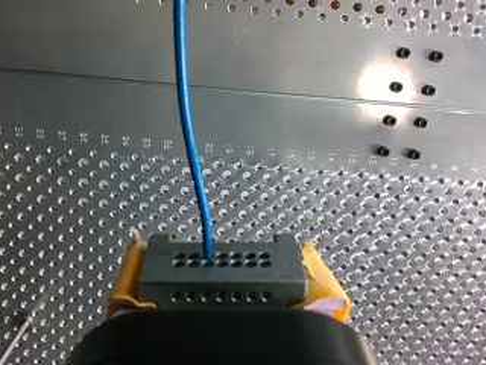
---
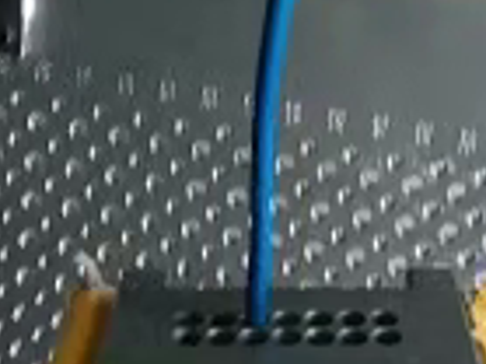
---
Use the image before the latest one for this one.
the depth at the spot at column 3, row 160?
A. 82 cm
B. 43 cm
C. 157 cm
B.
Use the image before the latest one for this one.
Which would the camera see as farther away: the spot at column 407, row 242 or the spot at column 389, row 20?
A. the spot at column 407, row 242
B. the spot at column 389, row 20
A.
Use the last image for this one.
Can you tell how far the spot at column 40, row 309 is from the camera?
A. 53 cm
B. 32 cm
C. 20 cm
A.
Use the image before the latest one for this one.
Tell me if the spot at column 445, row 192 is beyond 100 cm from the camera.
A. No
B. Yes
A.
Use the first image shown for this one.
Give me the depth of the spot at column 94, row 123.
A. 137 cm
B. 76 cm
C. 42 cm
C.
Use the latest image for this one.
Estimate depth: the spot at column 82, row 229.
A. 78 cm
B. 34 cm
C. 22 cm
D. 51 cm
D.
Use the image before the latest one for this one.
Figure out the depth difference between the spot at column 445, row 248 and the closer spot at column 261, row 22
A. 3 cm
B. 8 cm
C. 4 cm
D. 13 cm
B.
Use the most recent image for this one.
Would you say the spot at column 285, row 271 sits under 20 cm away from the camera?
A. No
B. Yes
A.
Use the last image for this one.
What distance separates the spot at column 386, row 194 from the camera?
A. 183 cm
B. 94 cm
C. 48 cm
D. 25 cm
C.
